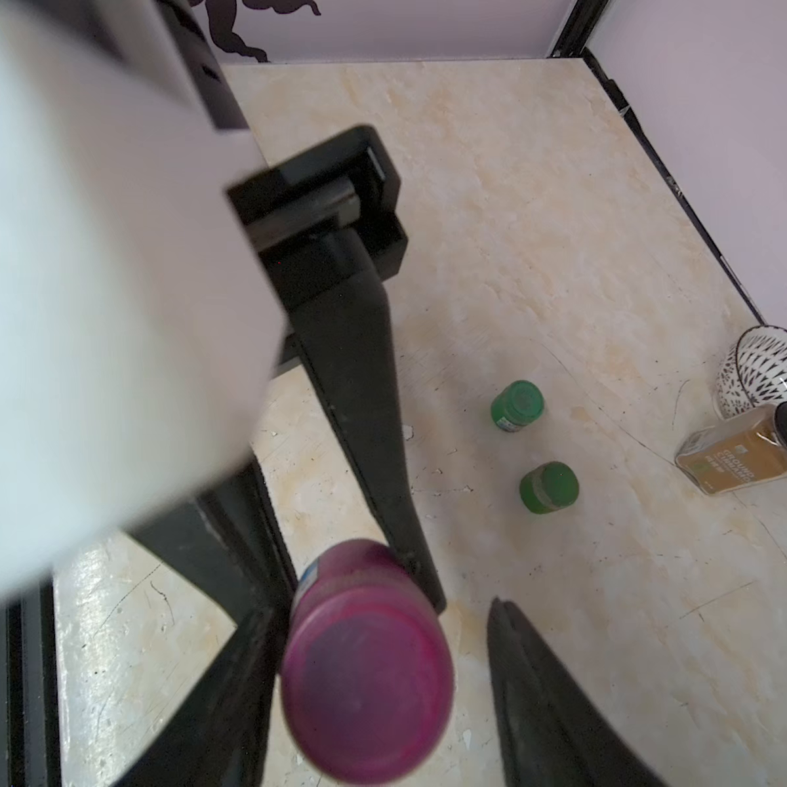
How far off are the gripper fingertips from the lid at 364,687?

Approx. 1.4 cm

